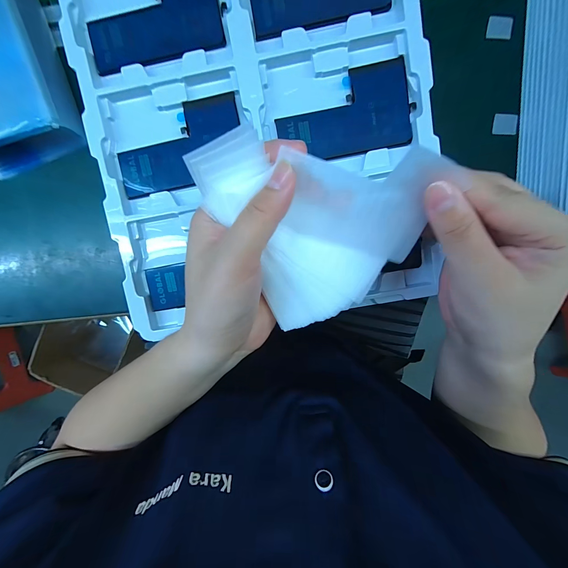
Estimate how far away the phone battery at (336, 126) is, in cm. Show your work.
Edge pixels: (276, 127), (408, 100)
Actual size ≈ 11.1 cm
Apparent size = √((408 − 276)² + (127 − 100)²) = 135 px
Focal length ≈ 260 px
Depth = focal length × actual size / apparent size = 260 × 11.1 / 135 = 21.4 cm
